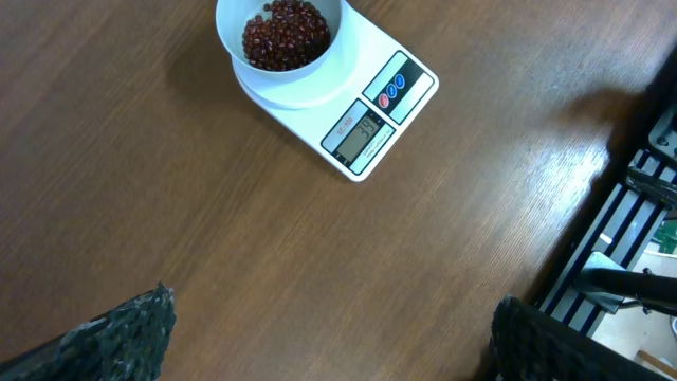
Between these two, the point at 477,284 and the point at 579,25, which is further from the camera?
the point at 579,25

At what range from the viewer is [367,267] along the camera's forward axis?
378mm

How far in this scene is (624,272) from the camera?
322 millimetres

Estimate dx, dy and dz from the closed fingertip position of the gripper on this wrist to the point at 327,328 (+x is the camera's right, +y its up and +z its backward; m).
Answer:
(-0.012, -0.115, -0.275)

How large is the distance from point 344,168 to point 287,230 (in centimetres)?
9.3

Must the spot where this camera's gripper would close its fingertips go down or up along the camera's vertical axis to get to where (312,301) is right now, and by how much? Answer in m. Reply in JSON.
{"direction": "down", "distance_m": 0.086}

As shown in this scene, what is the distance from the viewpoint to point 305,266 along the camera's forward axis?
0.378 metres

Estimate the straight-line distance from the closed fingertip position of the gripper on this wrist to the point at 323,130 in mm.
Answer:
296

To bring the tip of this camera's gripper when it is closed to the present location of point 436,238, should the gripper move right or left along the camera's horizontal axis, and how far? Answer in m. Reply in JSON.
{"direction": "right", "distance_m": 0.109}

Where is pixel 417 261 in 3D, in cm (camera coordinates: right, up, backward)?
(8.6, -7.8, -37.9)

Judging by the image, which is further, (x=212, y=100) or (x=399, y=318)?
(x=212, y=100)

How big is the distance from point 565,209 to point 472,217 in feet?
0.353

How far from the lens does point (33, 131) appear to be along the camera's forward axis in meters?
0.398

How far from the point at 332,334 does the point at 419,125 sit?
0.831ft

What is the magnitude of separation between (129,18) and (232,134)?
7.82 inches

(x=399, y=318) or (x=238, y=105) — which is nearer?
(x=399, y=318)

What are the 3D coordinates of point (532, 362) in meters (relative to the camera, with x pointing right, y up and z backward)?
(0.046, -0.041, -0.081)

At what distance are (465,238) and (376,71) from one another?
0.693 feet

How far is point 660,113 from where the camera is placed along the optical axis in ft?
1.253

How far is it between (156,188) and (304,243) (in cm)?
18.0

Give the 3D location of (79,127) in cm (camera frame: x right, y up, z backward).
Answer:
(-30.4, 7.4, -39.8)

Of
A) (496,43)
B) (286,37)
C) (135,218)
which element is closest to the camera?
(286,37)

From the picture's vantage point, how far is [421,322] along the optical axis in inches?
14.61

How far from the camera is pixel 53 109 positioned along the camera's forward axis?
1.317ft

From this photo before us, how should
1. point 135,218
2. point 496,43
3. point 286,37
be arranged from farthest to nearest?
point 496,43
point 135,218
point 286,37

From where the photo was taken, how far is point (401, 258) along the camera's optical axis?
0.379 meters

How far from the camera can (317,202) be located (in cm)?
38.7
